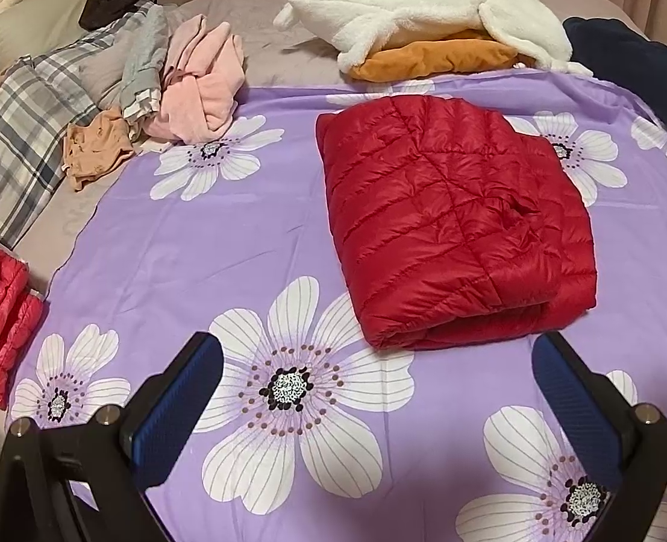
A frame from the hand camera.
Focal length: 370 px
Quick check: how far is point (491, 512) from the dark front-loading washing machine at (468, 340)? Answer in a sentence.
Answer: I can't find the dark front-loading washing machine in this picture.
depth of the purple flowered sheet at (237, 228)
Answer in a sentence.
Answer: It's 20 inches away.
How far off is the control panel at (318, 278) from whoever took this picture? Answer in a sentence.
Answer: This photo doesn't show any control panel.
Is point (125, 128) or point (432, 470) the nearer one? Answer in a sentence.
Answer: The closer one is point (432, 470).
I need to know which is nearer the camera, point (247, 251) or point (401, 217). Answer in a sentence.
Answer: I'd say point (401, 217).
